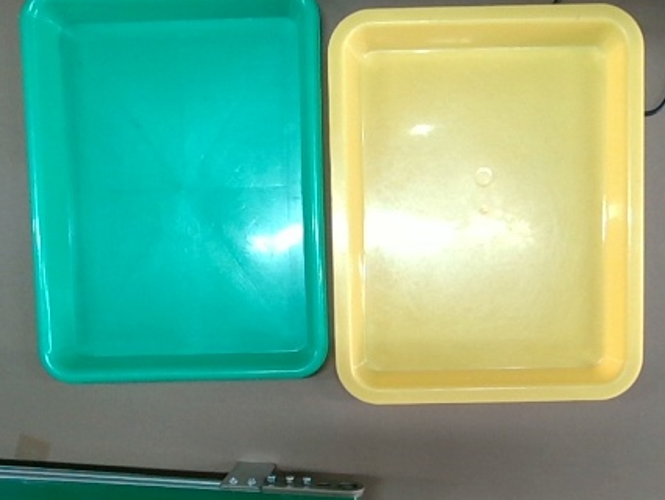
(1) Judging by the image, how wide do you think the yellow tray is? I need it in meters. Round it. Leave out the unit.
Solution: 0.26
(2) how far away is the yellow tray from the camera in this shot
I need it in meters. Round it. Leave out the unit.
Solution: 0.53
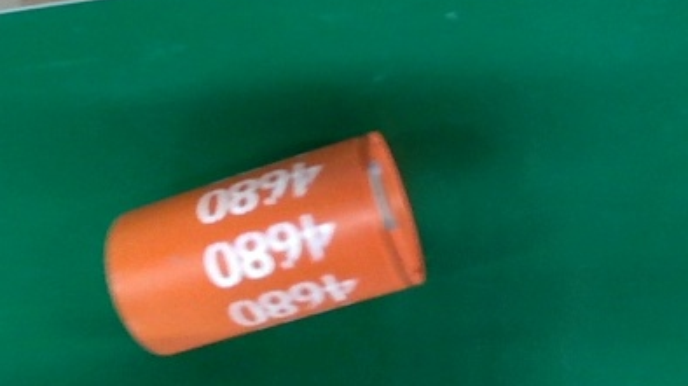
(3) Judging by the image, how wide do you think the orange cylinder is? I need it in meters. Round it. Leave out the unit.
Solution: 0.04
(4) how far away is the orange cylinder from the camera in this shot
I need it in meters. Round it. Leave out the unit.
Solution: 0.17
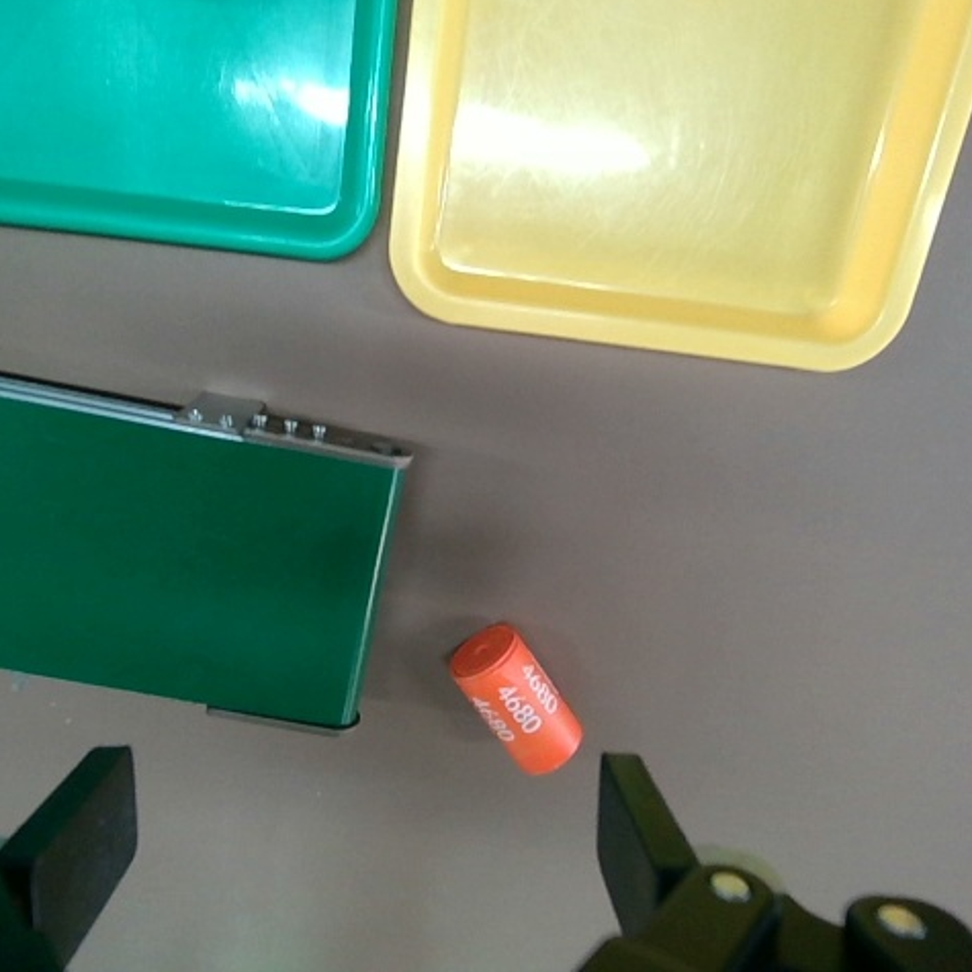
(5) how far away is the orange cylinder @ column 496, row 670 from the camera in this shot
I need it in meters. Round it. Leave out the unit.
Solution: 0.45
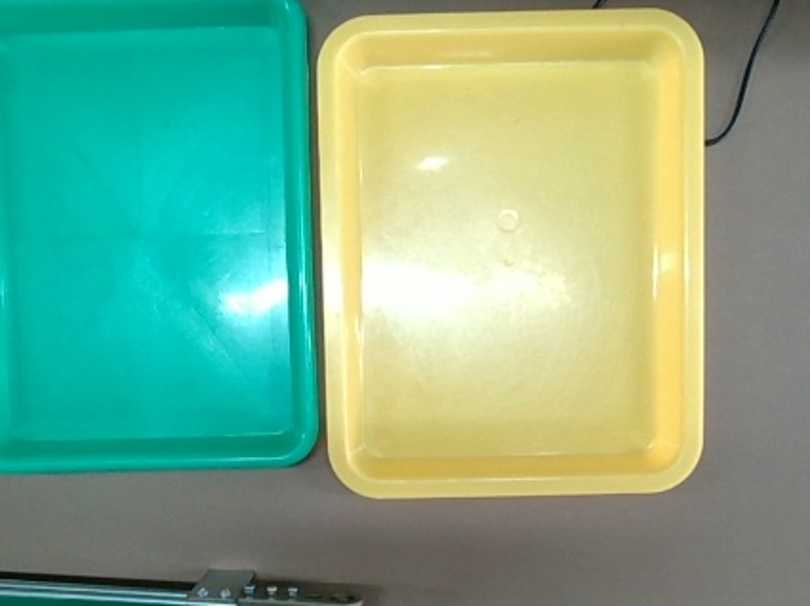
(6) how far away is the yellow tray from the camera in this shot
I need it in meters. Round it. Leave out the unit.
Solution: 0.53
